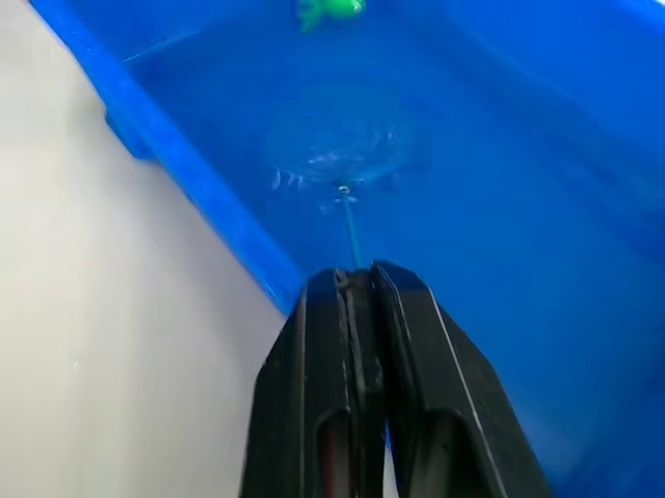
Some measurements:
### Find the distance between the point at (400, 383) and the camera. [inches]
Around 2.4 in.

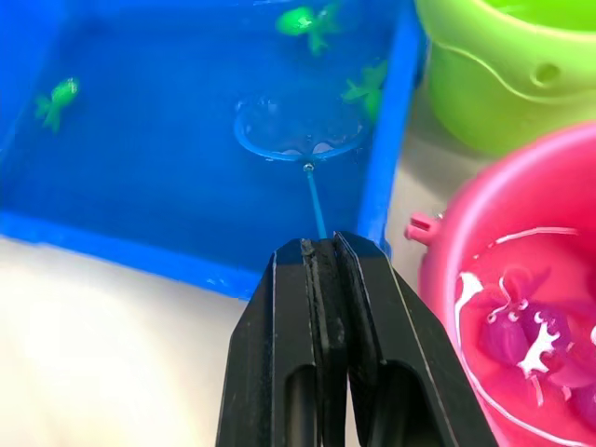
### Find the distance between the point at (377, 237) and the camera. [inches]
Around 5.2 in.

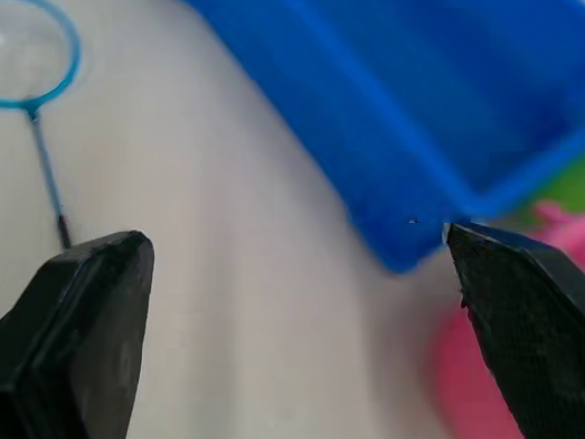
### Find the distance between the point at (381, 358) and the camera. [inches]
Around 8.9 in.

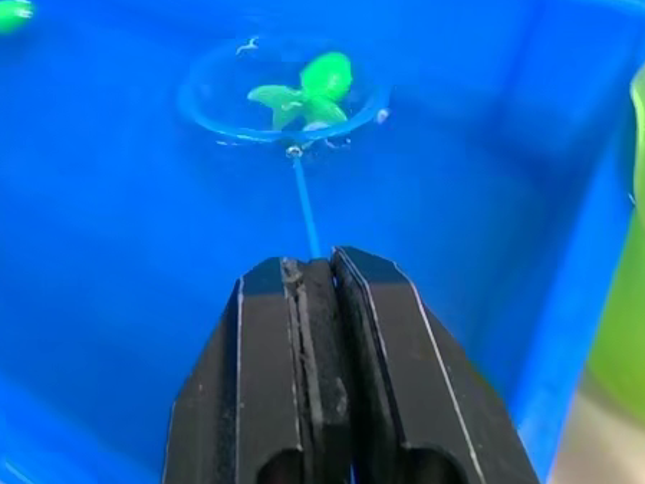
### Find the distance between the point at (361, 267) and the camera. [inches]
Around 3.1 in.

